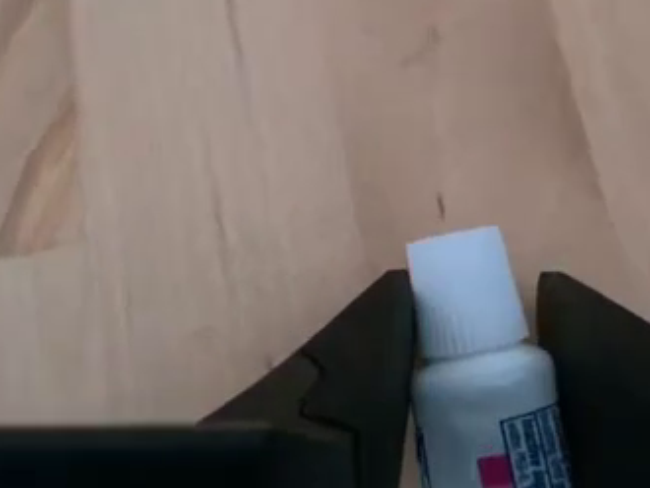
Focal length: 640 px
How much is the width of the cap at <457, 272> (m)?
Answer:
0.014
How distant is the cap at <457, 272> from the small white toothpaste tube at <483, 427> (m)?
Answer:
0.020
